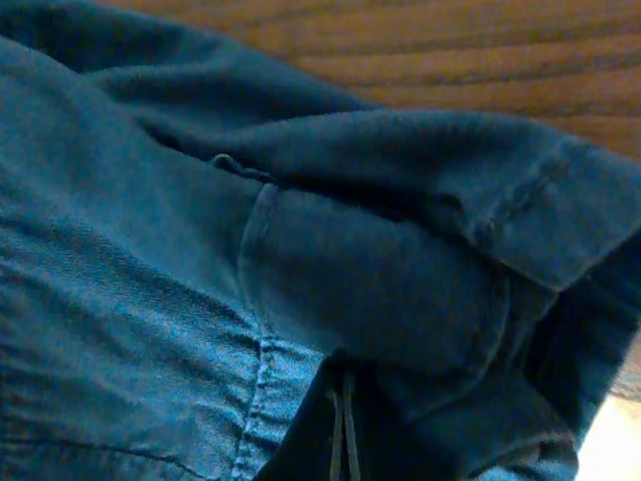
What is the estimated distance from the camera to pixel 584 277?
0.077 meters

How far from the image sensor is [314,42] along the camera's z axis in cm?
8.9

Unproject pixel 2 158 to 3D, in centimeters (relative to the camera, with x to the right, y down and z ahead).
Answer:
(-8.0, -2.1, 11.1)

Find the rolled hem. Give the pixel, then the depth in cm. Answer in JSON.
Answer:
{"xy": [544, 187], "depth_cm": 7.1}

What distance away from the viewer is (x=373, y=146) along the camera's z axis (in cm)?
8.3

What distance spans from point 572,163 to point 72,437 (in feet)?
0.513

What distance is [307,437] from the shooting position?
6.3cm

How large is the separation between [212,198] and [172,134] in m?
0.018

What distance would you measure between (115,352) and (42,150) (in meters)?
0.056

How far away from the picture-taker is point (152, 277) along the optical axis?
111mm

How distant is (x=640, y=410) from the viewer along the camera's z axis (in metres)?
0.082

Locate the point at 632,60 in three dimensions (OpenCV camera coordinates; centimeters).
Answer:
(5.1, -2.9, 6.7)

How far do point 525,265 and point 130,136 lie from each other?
89 millimetres

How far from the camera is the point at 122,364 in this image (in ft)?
0.406

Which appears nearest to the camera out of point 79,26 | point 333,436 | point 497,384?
point 333,436

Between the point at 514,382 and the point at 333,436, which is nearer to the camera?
the point at 333,436

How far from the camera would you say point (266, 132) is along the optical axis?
0.299ft

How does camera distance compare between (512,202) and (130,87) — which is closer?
(512,202)
